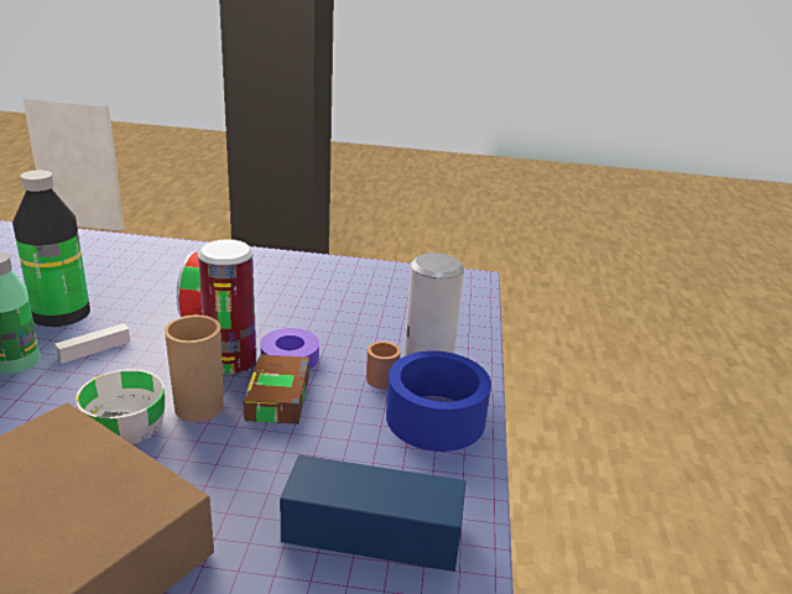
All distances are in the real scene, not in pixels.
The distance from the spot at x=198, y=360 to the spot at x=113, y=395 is 108 millimeters.
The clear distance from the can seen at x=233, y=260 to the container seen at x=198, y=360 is 29 millimeters.
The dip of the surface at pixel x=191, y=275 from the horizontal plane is 41 deg.
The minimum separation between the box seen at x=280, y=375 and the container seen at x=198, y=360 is 24 millimeters.
